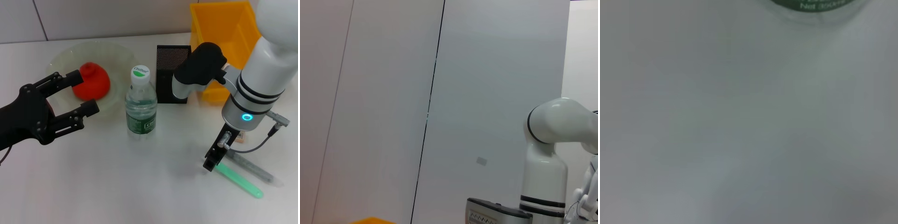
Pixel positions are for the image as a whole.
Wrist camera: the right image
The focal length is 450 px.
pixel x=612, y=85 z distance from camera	8 inches
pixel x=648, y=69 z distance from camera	8 inches
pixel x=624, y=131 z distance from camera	8 inches
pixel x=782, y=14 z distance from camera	8 inches
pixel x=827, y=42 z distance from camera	8 inches
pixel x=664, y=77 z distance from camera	8 inches
